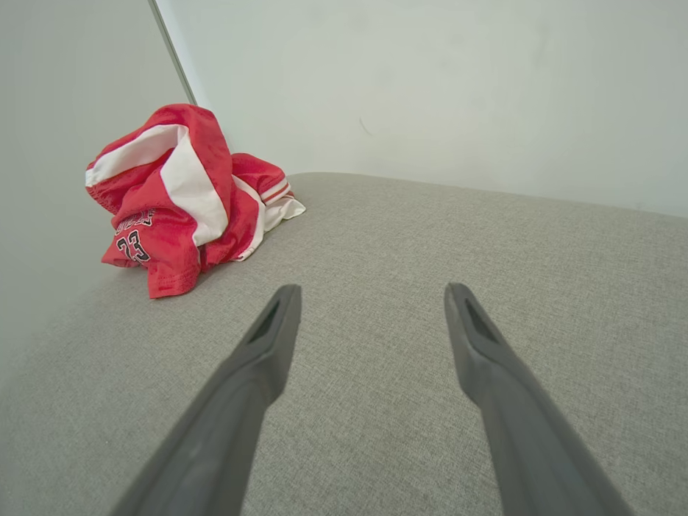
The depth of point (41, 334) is 378 mm.
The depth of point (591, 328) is 196 mm.
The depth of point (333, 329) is 251 mm.
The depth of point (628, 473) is 137 mm.
